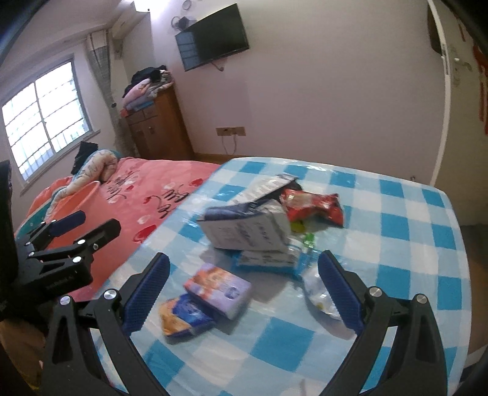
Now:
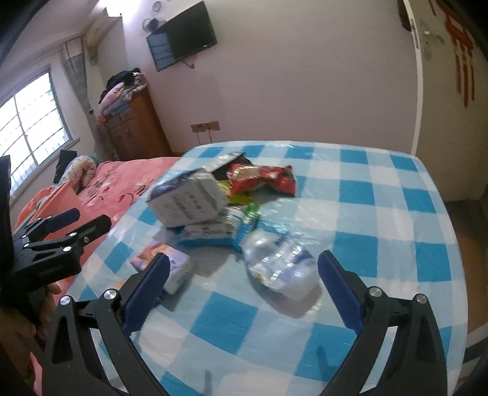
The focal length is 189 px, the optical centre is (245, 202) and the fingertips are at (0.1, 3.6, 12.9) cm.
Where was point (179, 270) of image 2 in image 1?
[241, 298]
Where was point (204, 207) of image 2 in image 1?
[272, 238]
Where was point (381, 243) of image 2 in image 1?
[413, 276]
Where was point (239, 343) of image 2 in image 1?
[297, 362]
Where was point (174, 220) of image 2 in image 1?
[230, 243]
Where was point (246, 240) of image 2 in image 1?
[307, 270]
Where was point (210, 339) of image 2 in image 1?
[269, 360]
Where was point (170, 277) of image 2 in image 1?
[232, 303]
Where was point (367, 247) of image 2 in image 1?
[402, 279]
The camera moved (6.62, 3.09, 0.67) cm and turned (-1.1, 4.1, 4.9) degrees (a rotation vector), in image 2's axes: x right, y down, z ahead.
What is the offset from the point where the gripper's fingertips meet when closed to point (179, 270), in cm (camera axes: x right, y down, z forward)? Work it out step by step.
Same point in image 1: (241, 298)
Lens distortion: too large to triangulate
Estimated depth: about 19.4 cm
Right of the camera: about -7.5 cm
Down from the camera: about 7.8 cm
From the fingertips = (right, down, depth) - fingertips = (-7.5, 7.8, 19.4) - (0.1, 3.6, 12.9) = (-7.6, 4.2, 6.5) cm
Would the fingertips close on that exact spot? no
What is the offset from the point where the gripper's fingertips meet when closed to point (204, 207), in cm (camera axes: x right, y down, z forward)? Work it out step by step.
Same point in image 1: (272, 238)
Lens distortion: small
Corrected for the turn = (272, 238) rotated by (1.1, -4.1, -4.9) degrees = (261, 232)
Parallax in x = 261 - 204 = 57 px
Pixels from centre = 261 - 245 = 16 px
Depth = (focal length * move right - pixels from centre * move ahead) / parallax = (189 * 6.62 - 16 * 0.67) / 57 = (1251.18 - 10.72) / 57 = 1240.46 / 57 = 21.8 cm
Right of the camera = (x - centre x) * depth / focal length = (204 - 245) * 21.8 / 189 = -4.7 cm
Down from the camera = (y - centre y) * depth / focal length = (207 - 202) * 21.8 / 189 = 0.6 cm
From the fingertips = (right, down, depth) - fingertips = (-4.7, 0.6, 21.8) - (0.1, 3.6, 12.9) = (-4.8, -3.0, 8.9) cm
Would the fingertips close on that exact spot? no
